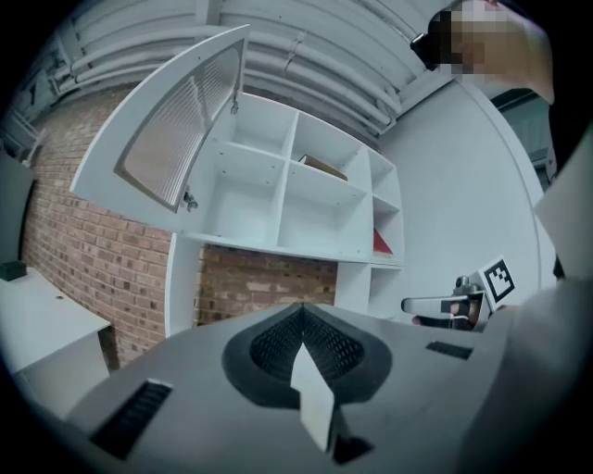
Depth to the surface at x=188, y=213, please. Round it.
It's roughly 14 inches from the lens.

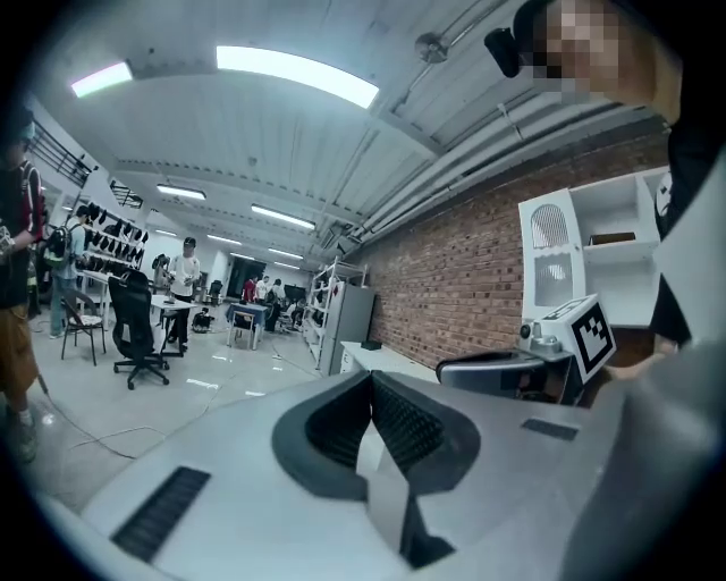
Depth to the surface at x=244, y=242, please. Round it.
It's roughly 164 inches from the lens.

